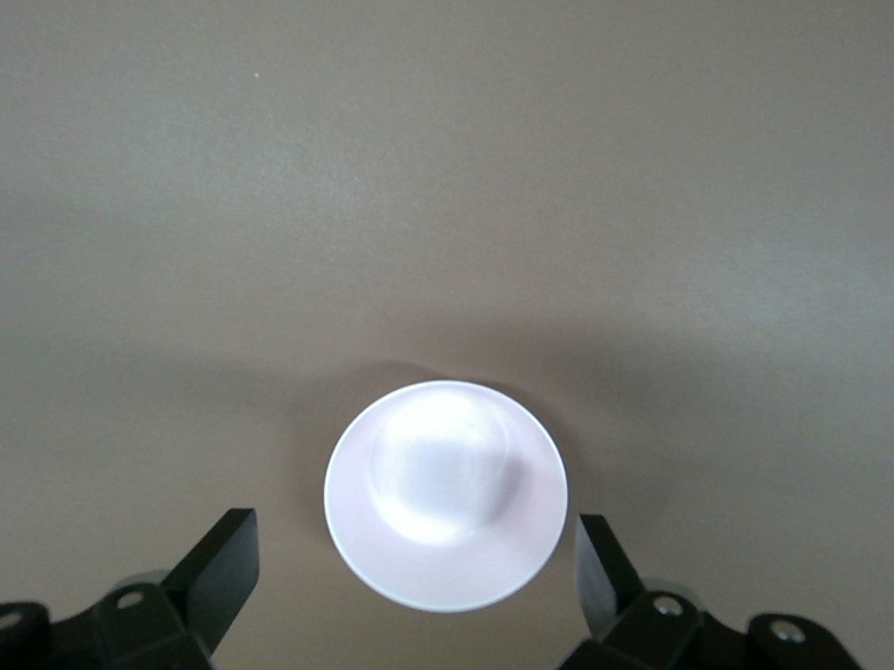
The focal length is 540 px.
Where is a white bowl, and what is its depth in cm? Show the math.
Position in the image: (444, 494)
Edges: (324, 496), (566, 496)
Apparent size = 566 − 324 = 242 px
Physical size ≈ 12.1 cm
Distance from the camera = focal length × physical size ÷ apparent size = 540 × 12.1 ÷ 242 = 27.0 cm
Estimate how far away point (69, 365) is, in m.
0.29
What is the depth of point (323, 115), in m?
0.28
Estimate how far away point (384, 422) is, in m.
0.28
